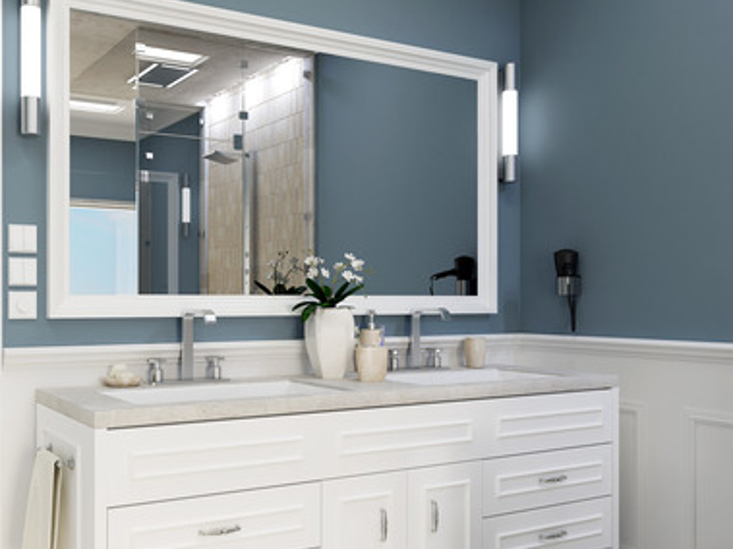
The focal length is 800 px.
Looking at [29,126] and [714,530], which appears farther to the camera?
[714,530]

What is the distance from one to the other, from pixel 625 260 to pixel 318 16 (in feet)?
4.84

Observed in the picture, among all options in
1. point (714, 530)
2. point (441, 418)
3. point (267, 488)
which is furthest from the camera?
point (714, 530)

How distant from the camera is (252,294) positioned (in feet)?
9.00

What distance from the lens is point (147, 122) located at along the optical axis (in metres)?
2.50

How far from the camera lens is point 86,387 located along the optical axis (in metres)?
2.30

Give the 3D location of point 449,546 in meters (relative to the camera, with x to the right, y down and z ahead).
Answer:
(0.25, 0.83, 2.47)

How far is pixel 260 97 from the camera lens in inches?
110

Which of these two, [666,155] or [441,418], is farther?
[666,155]

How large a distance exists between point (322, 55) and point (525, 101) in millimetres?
1051

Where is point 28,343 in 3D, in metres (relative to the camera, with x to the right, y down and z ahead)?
(-1.02, 0.20, 2.26)

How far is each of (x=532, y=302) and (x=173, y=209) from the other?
1.70 meters

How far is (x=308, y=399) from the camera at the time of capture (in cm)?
218

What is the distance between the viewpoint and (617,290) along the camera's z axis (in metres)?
3.26

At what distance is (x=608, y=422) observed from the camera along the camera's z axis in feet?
9.60

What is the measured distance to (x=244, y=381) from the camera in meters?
2.60

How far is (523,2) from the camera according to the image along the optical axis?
12.1 feet

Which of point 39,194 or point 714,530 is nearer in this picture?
point 39,194

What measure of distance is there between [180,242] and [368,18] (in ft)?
3.97

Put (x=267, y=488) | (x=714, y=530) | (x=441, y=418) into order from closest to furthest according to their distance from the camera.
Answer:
(x=267, y=488) → (x=441, y=418) → (x=714, y=530)

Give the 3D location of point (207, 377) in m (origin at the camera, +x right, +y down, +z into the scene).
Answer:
(-0.53, 0.34, 2.58)

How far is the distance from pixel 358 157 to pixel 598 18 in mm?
1109

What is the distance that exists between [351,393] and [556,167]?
5.39 ft
